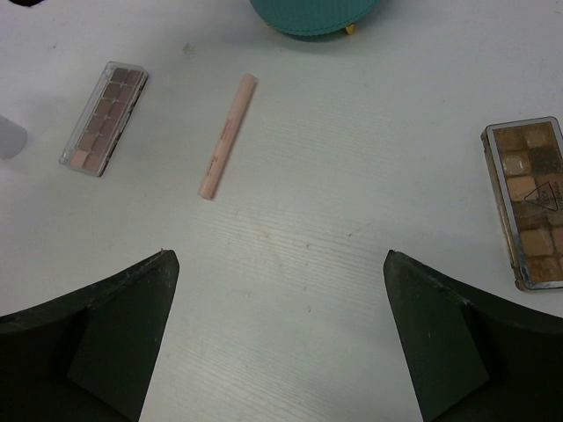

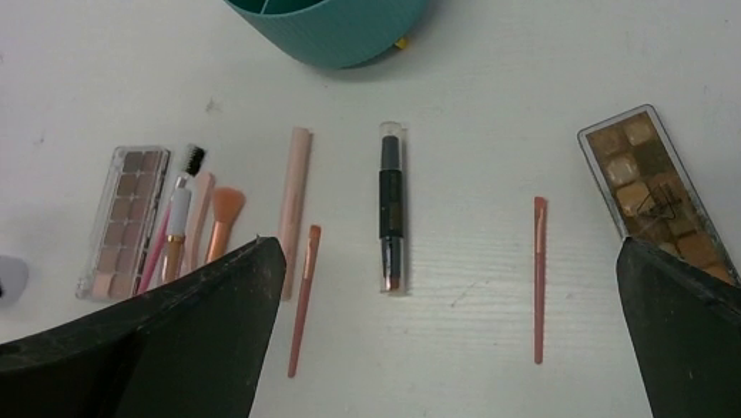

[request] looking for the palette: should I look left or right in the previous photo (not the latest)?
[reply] left
